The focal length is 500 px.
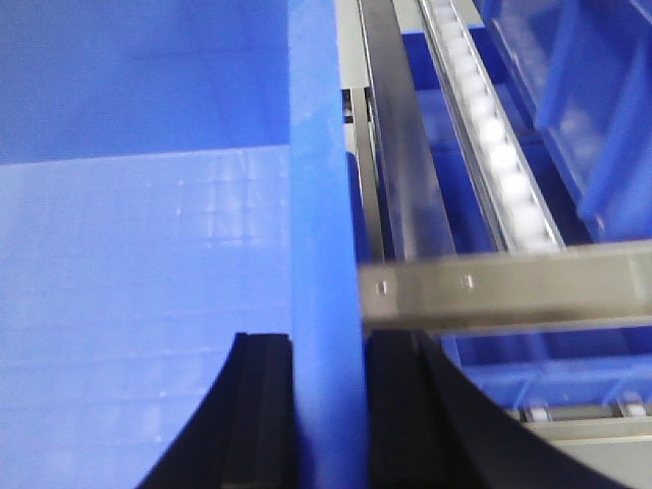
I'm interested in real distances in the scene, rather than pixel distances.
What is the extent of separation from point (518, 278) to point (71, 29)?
0.315 m

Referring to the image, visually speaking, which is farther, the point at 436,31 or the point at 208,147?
the point at 436,31

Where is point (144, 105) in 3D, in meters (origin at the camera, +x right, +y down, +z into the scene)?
(-0.096, -0.066, 0.268)

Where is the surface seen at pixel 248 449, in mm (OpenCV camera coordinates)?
(-12, 34, 77)

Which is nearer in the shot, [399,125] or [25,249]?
[25,249]

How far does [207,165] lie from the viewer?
12.32 inches

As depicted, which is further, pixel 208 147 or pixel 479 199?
pixel 479 199

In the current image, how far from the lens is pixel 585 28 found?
0.374 meters

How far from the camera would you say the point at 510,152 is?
44.8 cm

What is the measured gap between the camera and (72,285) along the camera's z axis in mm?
296

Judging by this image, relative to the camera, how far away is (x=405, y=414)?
0.279ft

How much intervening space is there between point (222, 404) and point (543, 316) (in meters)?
0.318

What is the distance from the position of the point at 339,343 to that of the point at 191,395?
18.3 centimetres

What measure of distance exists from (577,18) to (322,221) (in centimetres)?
36.1

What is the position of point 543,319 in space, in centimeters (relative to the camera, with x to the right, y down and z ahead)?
(15.3, 6.3, 35.5)

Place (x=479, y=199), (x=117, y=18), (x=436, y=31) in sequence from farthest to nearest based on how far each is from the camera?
(x=436, y=31) → (x=479, y=199) → (x=117, y=18)

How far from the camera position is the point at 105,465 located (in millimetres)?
253

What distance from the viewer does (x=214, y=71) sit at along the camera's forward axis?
26.8 centimetres

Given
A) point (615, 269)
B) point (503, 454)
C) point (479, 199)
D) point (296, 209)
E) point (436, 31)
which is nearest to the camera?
point (503, 454)

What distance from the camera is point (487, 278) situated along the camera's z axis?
0.356 metres

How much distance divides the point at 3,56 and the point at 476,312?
0.310 metres

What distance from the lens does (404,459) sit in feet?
0.245

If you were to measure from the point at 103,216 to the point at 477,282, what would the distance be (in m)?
0.250
